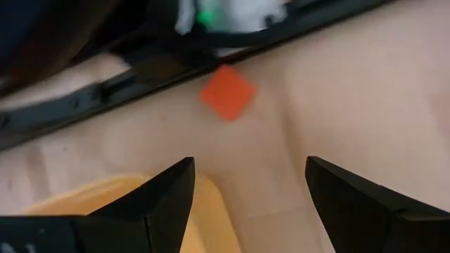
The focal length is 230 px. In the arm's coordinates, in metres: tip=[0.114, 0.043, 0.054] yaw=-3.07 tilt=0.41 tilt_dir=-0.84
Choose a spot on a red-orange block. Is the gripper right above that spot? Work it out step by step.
Red-orange block: at (226, 91)
Where the gripper would land: (263, 150)
Gap right in the picture ≈ -0.027 m
Gap up in the picture ≈ 0.045 m
Picture right, in the arm's axes = (cos(yaw), sin(yaw)) = (cos(-3.07), sin(-3.07)) = (-0.997, -0.072)
Picture up, in the arm's axes = (-sin(yaw), cos(yaw)) = (0.072, -0.997)
Move = gap right * picture right + gap up * picture up = -0.027 * (-0.997, -0.072) + 0.045 * (0.072, -0.997) = (0.030, -0.043) m
New position = tip + move = (0.114, 0.043) + (0.030, -0.043) = (0.144, 0.000) m
Distance to move = sqrt(0.030^2 + (-0.043)^2) = 0.052 m
Lined up (within 0.02 m)? 0.052 >= 0.02, so no
